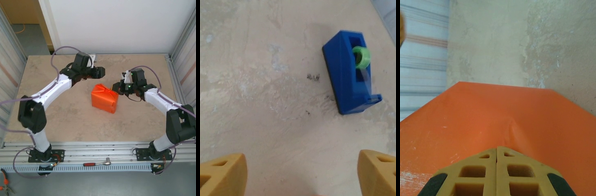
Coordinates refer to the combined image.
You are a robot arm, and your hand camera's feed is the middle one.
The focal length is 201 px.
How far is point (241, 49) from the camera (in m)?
0.344
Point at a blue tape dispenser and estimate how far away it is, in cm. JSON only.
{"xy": [351, 71], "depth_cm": 36.1}
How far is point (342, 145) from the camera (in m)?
0.368
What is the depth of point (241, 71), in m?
0.329
